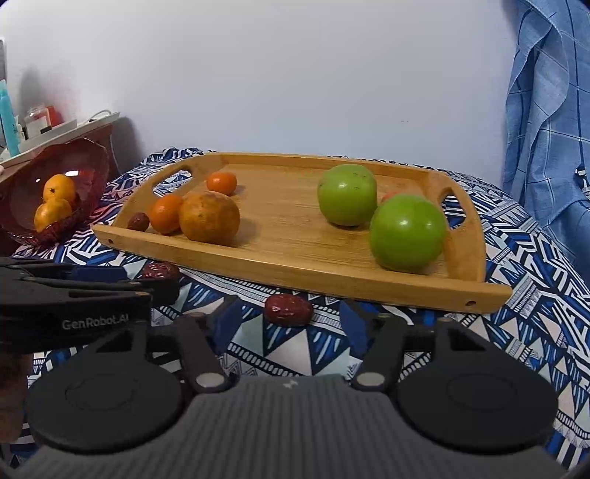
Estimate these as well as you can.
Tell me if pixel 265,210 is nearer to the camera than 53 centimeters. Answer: Yes.
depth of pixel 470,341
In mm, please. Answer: Approx. 67 millimeters.
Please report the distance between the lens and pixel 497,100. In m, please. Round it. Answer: Approx. 0.41 meters.
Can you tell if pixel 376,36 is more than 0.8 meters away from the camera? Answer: No.
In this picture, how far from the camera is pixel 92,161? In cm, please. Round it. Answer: Approx. 36 centimeters.
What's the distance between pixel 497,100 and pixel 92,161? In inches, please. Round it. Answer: Approx. 31 inches.
